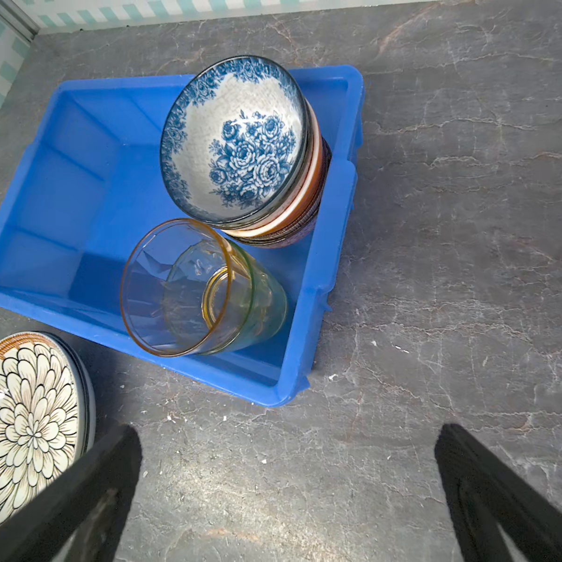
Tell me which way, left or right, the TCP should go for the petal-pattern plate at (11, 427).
Left

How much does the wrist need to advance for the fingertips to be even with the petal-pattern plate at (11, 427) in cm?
19.2 centimeters

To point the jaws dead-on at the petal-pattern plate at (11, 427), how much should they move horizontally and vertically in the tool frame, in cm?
32.0 centimeters left / 23.3 centimeters down

